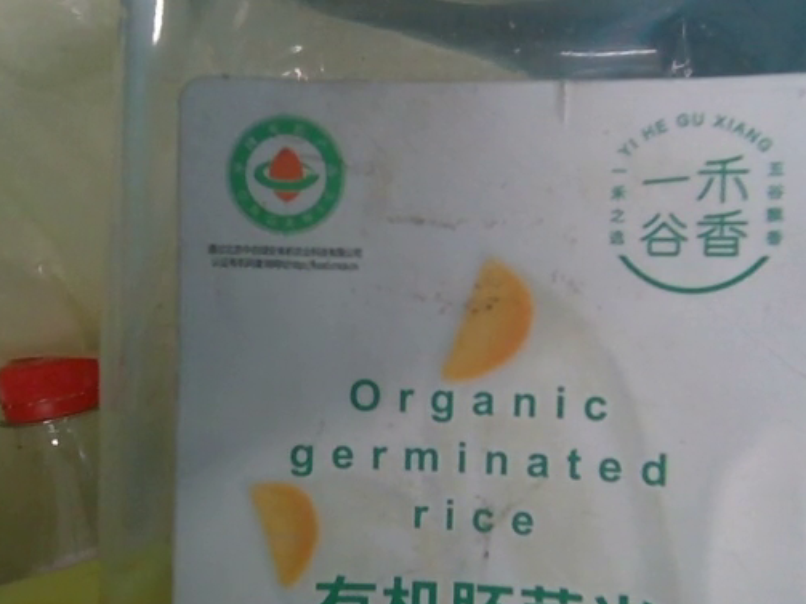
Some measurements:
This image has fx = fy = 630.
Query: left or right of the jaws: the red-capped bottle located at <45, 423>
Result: I'm going with left.
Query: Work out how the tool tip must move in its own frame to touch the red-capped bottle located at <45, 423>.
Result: It's 5.0 inches to the left, 1.5 inches down and 3.6 inches forward in the gripper's frame.
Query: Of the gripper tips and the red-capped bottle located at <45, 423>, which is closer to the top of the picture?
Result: The red-capped bottle located at <45, 423> is nearer the top of the picture than the gripper tips.
